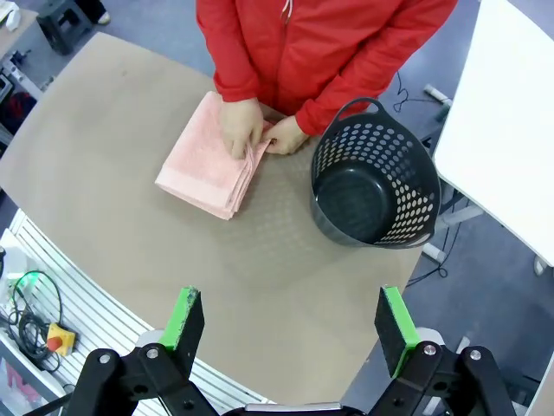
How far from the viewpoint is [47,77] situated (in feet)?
5.902

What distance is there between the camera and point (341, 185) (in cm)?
71.1

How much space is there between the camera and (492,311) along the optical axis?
1.552 meters

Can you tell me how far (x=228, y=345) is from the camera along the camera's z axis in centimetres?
64.2

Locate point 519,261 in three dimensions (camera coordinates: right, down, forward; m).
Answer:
(1.605, 0.320, 1.623)

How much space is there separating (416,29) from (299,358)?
700 millimetres

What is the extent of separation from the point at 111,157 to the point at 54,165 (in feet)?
0.649

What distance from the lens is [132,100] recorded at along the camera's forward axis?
761mm

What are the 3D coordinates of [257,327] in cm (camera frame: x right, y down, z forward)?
(-4.5, 24.9, 65.4)

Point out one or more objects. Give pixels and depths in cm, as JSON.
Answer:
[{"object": "folded towel", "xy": [208, 160], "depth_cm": 66.0}]

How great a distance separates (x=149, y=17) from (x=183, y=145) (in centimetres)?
198.7

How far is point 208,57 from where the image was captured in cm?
182.0

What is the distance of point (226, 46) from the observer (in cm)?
55.4

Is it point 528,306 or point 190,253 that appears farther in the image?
point 528,306

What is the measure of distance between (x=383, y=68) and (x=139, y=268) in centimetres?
67.0

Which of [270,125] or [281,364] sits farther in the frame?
[270,125]

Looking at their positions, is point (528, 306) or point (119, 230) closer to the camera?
point (119, 230)

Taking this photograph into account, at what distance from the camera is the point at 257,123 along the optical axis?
0.626 metres
